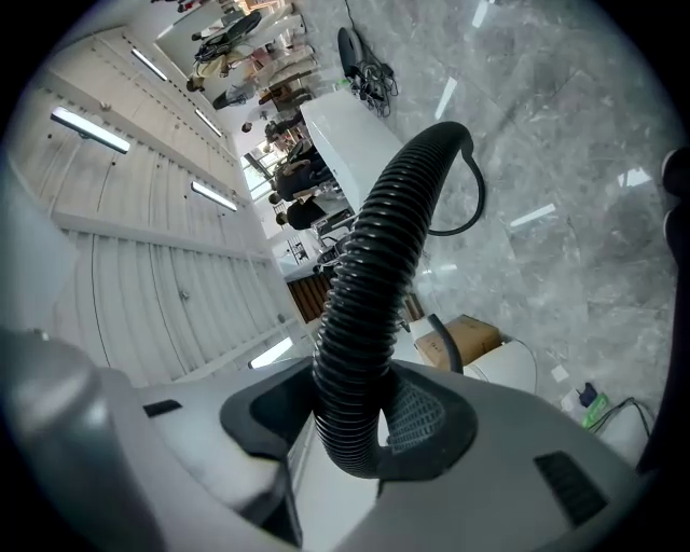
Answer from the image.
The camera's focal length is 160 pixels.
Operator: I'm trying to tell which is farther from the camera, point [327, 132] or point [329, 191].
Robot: point [329, 191]
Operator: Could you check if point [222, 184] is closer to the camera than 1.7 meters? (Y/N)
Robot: N
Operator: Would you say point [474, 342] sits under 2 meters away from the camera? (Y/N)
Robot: Y
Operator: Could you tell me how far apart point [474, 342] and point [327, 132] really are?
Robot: 2.30 meters
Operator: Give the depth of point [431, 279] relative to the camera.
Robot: 2.08 meters
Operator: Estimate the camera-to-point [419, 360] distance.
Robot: 2.57 meters
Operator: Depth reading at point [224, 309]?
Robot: 2.11 meters
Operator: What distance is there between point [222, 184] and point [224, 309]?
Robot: 3.02 meters
